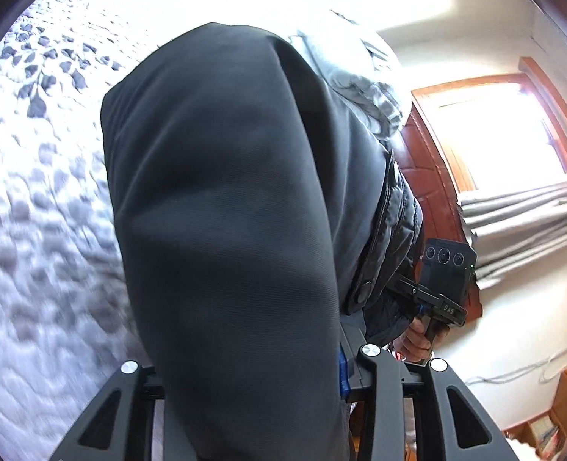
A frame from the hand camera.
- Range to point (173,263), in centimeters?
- Roughly 5.4 centimeters.
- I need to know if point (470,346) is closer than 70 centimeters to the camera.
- no
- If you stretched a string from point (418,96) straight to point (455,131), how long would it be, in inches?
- My estimate is 18.1 inches.
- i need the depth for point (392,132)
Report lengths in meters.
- 1.109 meters from the camera.
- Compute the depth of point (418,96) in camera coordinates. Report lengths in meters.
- Close to 1.559 meters.
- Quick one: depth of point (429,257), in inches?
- The depth is 10.8 inches.
